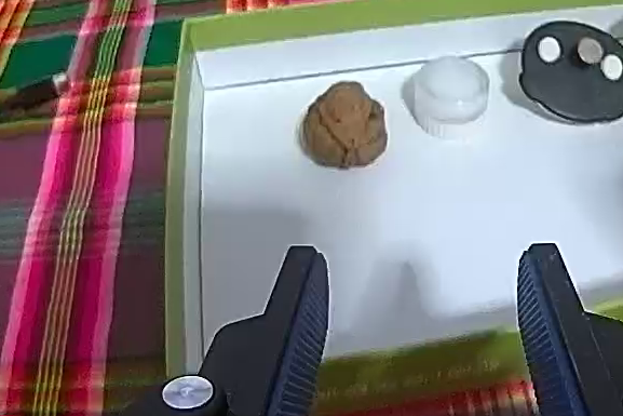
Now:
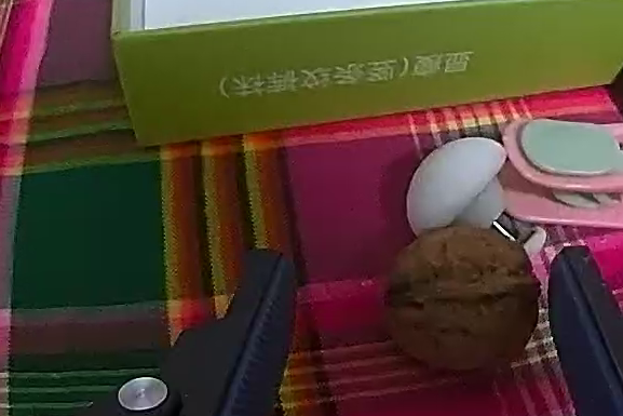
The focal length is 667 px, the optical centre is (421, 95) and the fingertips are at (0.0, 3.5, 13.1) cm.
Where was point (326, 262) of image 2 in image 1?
out of view
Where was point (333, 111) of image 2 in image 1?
[376, 404]
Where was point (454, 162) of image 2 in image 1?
out of view
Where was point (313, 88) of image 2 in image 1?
[360, 382]
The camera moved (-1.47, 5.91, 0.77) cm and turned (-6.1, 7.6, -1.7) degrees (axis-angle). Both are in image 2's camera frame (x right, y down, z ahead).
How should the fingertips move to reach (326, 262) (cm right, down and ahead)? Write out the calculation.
Match in image 1: out of view, so can't triangulate
Estimated depth ~ 13.9 cm
Right of the camera = (x - centre x) * depth / focal length = (326 - 421) * 13.9 / 667 = -2.0 cm
Down from the camera = (y - centre y) * depth / focal length = (262 - 95) * 13.9 / 667 = 3.5 cm
From the fingertips = (right, down, depth) - fingertips = (-2.0, 3.5, 13.9) - (0.0, 3.5, 13.1) = (-2.0, 0.0, 0.8) cm
Between the fingers? maybe
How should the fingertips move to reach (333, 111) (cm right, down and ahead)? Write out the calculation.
Match in image 1: (376, 404)
Lens distortion: too large to triangulate
Estimated depth ~ 15.8 cm
Right of the camera = (x - centre x) * depth / focal length = (333 - 421) * 15.8 / 667 = -2.1 cm
Down from the camera = (y - centre y) * depth / focal length = (111 - 95) * 15.8 / 667 = 0.4 cm
From the fingertips = (right, down, depth) - fingertips = (-2.1, 0.4, 15.8) - (0.0, 3.5, 13.1) = (-2.1, -3.1, 2.7) cm
Between the fingers? no
